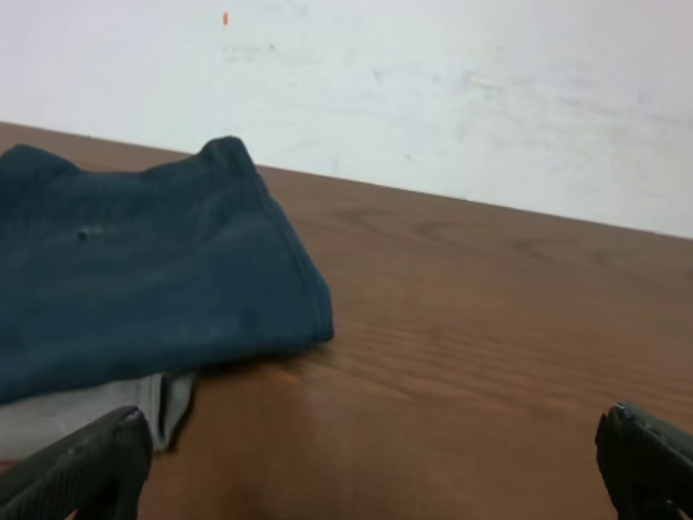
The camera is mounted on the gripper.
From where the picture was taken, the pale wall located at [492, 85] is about 541 millimeters away.
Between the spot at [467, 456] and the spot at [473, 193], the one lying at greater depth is the spot at [473, 193].
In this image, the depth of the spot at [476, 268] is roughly 474 millimeters.
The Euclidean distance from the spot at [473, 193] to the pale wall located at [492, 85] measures 133 millimeters.
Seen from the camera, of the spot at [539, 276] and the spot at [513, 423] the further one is the spot at [539, 276].
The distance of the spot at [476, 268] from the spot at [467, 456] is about 226 millimeters.
